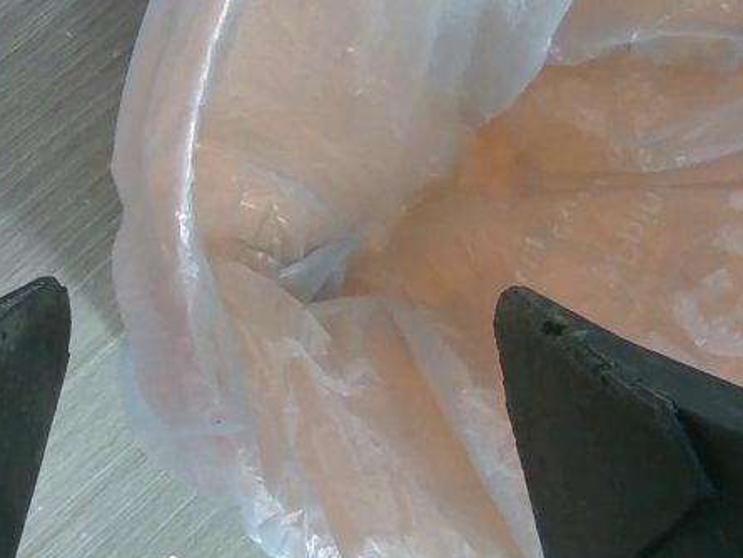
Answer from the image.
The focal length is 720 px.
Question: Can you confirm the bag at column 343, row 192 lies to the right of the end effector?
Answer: Yes

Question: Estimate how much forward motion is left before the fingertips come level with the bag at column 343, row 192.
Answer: I'd say 17.2 cm.

